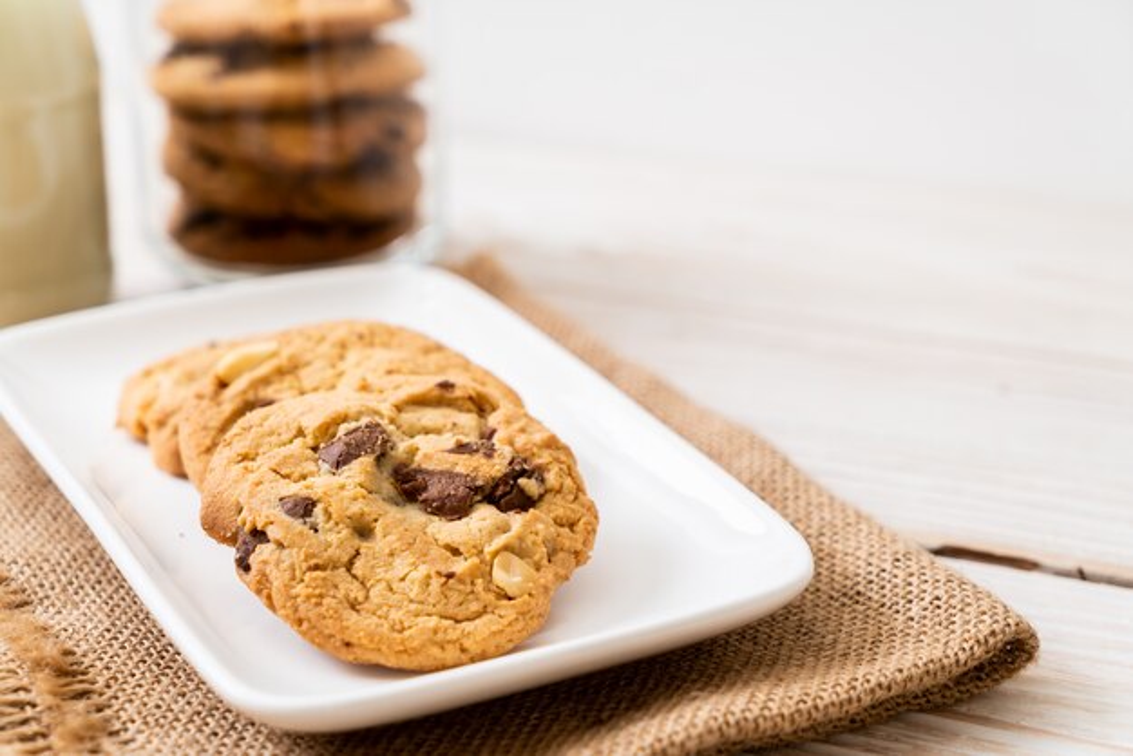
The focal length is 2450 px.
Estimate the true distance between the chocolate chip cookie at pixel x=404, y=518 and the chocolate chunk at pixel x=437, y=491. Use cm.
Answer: 0.9cm.
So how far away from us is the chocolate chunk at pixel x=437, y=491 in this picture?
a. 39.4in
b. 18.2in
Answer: b
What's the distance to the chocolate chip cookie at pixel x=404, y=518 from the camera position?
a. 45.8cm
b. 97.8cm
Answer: a
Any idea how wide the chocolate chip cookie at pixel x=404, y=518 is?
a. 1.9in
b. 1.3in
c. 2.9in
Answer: c
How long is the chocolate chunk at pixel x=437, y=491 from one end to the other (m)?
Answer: 0.015m.
